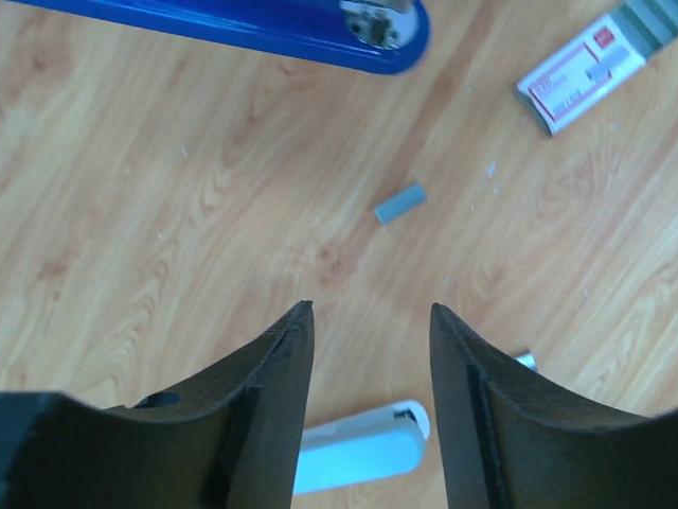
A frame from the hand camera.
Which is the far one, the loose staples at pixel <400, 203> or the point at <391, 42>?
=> The loose staples at pixel <400, 203>.
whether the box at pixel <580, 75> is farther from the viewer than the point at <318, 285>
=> No.
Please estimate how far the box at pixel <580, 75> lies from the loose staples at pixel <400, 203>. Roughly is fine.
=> 13 centimetres.
